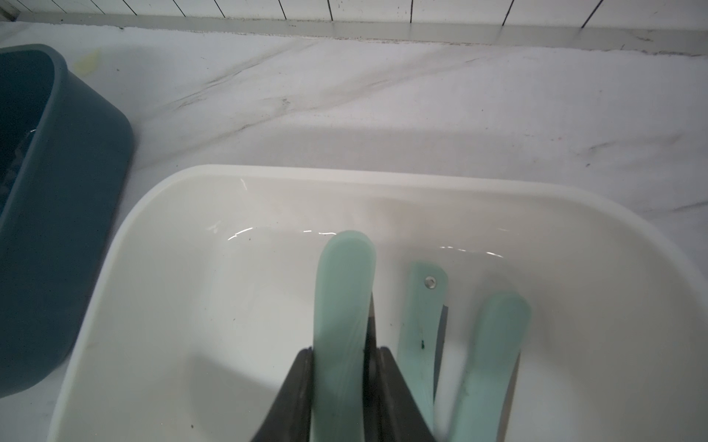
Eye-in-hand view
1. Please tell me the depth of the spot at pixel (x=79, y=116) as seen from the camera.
17.8 cm.
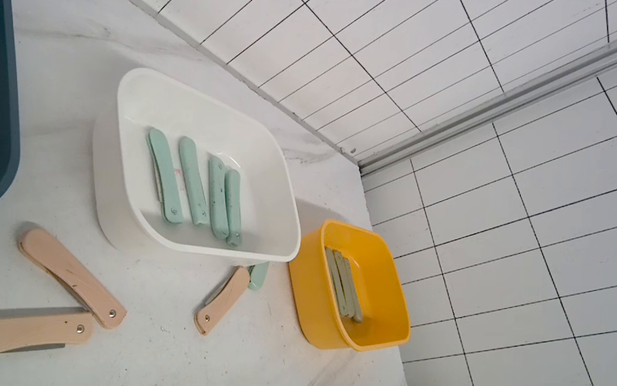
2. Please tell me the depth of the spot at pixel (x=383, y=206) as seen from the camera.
99.2 cm.
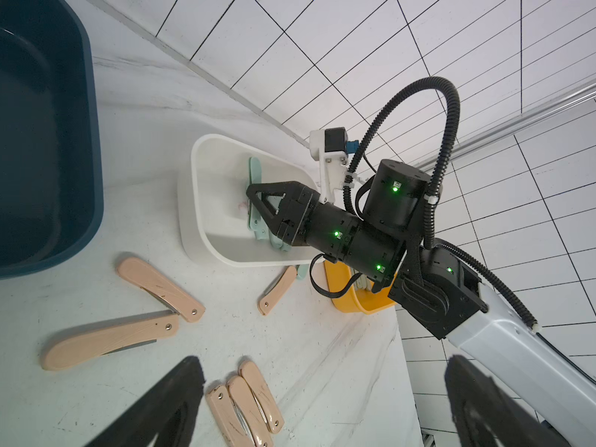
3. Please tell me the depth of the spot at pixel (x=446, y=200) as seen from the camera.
76.3 cm.
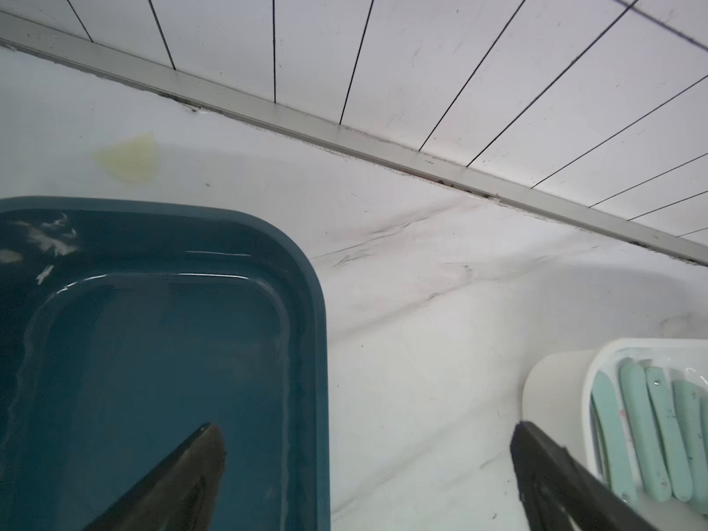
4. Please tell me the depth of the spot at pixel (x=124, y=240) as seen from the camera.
15.6 cm.
